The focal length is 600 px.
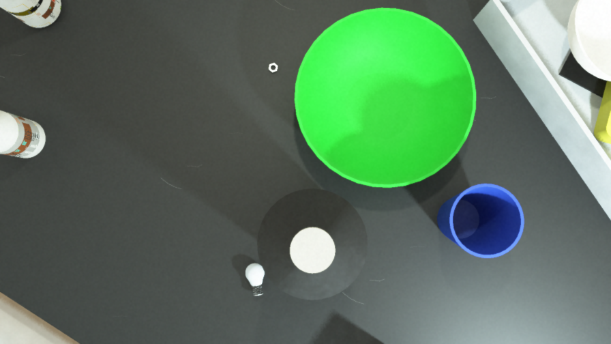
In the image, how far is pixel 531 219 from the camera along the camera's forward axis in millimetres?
708

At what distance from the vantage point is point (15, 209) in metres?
0.715

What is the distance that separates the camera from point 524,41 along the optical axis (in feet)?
2.120

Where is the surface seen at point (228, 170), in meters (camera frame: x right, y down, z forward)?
(-0.091, -0.002, 0.716)

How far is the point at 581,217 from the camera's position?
708 mm

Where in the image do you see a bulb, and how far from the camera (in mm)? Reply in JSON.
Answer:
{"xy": [255, 278], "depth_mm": 687}

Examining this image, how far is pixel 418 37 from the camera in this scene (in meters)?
0.686

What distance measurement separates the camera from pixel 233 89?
722mm

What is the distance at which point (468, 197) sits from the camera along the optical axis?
682 millimetres

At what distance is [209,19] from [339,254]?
40.8cm

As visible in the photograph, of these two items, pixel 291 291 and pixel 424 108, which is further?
pixel 424 108

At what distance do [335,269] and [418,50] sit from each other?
0.352 m

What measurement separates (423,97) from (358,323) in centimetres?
27.6

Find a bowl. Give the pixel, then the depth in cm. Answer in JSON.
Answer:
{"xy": [385, 97], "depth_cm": 71.5}

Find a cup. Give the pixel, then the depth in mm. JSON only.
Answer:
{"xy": [483, 220], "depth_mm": 693}

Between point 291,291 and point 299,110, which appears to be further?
point 299,110

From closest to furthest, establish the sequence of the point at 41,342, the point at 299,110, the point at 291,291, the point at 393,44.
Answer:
the point at 291,291 → the point at 299,110 → the point at 393,44 → the point at 41,342

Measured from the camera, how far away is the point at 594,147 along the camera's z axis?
64.0 centimetres

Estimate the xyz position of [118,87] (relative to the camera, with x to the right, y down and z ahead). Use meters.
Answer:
(-0.225, -0.101, 0.723)

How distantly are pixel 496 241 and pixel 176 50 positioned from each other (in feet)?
1.406
